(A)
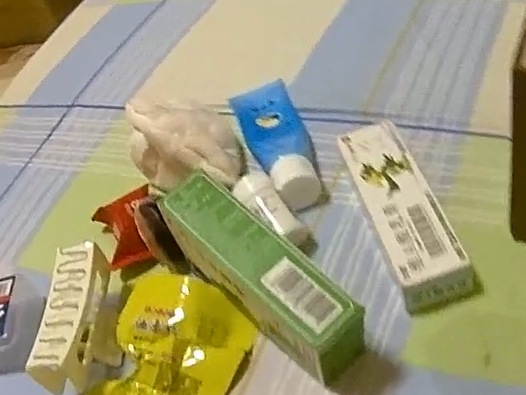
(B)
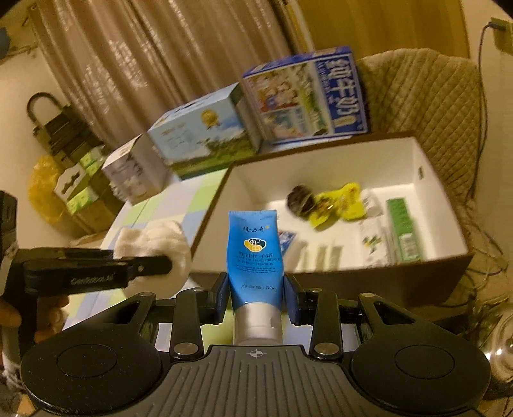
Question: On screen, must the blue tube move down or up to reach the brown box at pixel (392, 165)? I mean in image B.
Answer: up

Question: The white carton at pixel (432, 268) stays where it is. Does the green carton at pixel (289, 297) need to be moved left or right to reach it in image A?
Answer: right

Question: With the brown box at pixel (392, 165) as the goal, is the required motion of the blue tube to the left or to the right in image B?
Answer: right

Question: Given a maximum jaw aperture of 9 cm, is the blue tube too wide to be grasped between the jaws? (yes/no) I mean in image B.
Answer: no

